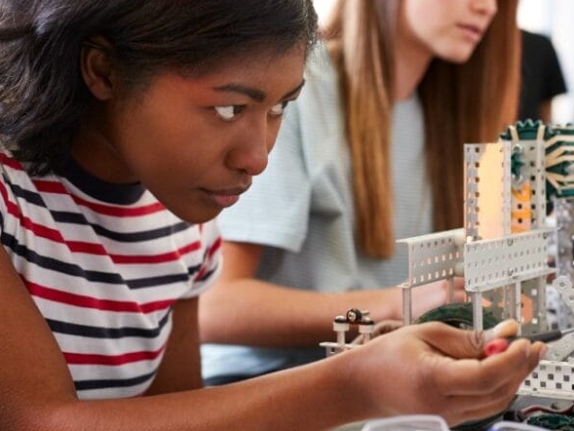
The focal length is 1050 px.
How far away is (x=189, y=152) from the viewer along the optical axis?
3.12ft

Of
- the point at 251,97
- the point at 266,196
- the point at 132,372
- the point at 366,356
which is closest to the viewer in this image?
the point at 366,356

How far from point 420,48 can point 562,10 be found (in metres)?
8.43

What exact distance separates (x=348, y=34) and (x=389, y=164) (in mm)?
241

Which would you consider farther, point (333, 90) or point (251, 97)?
point (333, 90)

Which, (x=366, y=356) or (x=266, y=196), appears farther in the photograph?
(x=266, y=196)

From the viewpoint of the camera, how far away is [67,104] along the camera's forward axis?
38.9 inches

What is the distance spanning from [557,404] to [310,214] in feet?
2.38

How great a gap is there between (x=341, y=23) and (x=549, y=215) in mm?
636

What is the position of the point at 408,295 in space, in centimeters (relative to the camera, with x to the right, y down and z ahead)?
(12, 8, 107)

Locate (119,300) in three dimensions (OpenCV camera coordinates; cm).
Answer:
(-17, 9, 110)

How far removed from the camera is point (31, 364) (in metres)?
0.84

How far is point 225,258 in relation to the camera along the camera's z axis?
1.65 m

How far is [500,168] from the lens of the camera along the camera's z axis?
1.13m

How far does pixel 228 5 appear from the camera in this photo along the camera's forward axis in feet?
3.02

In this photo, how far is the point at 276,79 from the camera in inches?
37.3

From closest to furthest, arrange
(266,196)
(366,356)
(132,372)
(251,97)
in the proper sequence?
(366,356) → (251,97) → (132,372) → (266,196)

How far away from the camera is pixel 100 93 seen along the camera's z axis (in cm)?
99

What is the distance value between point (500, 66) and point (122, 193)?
0.97 m

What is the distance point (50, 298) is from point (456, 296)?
434 millimetres

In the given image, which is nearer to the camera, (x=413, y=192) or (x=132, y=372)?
(x=132, y=372)

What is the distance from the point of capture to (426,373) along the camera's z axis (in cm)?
74

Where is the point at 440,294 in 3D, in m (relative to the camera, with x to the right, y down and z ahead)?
(0.18, 0.09, 1.23)
